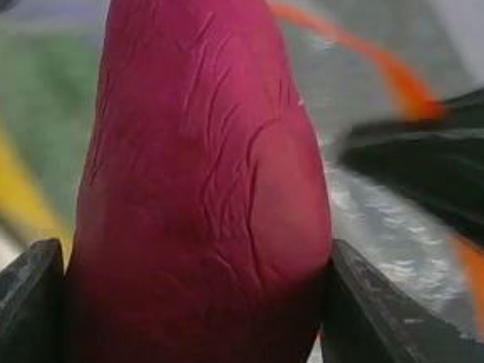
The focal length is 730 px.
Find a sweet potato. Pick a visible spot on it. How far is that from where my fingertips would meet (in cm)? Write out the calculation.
Where the fingertips would meet: pixel (192, 251), depth ≈ 14.9 cm
Sweet potato: pixel (200, 178), depth ≈ 12.3 cm
Ahead = object depth - fingertip depth = 12.3 - 14.9 = -2.6 cm
Right of the fingertips ≈ 0.2 cm
Down from the fingertips ≈ -1.6 cm
Straight-line distance = √(ahead² + right² + down²) = √((-2.6)² + 0.2² + (-1.6)²) = 3.1 cm
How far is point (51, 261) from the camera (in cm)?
12.8
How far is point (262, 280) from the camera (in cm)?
12.2
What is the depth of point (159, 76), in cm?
12.9
